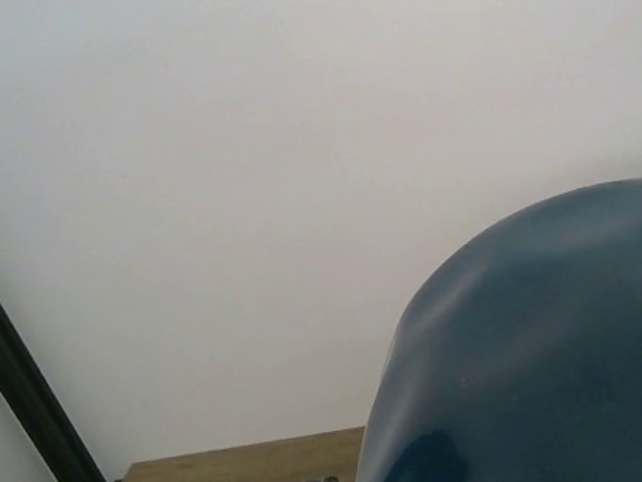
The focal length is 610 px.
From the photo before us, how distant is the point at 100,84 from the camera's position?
503 mm

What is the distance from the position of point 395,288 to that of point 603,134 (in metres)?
0.21

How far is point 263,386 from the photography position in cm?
59.9

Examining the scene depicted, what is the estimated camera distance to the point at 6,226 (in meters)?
0.57

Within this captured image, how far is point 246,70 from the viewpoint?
18.99 inches

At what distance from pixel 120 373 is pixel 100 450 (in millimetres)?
111

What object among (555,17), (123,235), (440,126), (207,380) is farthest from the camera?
(207,380)

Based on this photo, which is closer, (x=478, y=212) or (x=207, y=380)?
(x=478, y=212)

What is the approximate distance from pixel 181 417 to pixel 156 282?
0.16m

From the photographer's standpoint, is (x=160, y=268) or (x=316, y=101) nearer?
(x=316, y=101)

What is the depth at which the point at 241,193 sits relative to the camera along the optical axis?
1.716ft

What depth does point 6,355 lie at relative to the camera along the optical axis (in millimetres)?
597

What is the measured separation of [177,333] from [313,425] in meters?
0.16

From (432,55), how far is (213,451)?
0.45 meters

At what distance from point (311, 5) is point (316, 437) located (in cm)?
39.8

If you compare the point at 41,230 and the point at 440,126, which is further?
the point at 41,230

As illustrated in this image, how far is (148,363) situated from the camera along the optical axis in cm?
60.6

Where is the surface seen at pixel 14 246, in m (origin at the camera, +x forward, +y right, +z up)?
(0.575, -0.279, -0.006)

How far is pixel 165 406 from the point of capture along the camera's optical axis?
0.62 metres

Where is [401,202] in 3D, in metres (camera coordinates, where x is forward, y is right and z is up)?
(0.506, 0.067, 0.031)

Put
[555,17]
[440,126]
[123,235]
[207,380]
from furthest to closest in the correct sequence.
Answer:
[207,380] → [123,235] → [440,126] → [555,17]

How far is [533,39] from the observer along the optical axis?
444mm

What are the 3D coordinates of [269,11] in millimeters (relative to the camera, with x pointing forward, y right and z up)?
(463, -37, 167)
